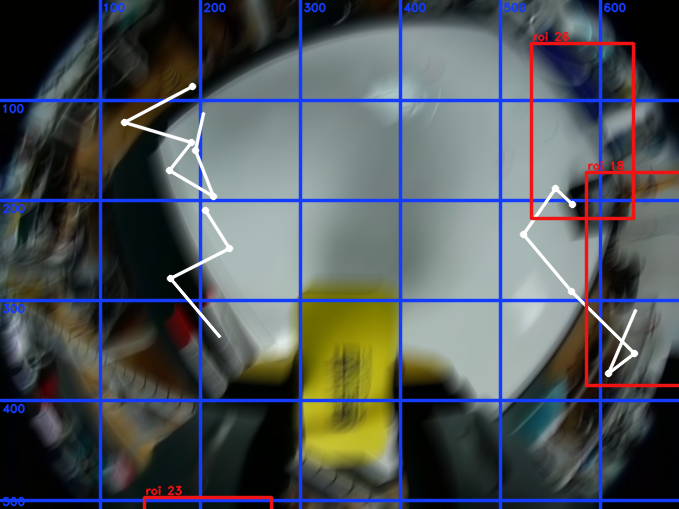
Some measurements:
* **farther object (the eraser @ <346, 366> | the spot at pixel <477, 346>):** the spot at pixel <477, 346>
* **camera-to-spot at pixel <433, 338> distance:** 19.6 cm
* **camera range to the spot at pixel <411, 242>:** 20.0 cm
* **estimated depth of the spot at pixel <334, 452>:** 8.6 cm
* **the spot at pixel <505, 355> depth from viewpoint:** 19.7 cm
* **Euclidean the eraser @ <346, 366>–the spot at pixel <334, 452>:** 5.5 cm
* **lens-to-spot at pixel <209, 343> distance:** 19.5 cm
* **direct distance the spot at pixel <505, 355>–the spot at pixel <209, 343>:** 33.7 cm
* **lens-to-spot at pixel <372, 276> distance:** 19.8 cm
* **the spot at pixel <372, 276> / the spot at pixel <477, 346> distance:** 14.2 cm
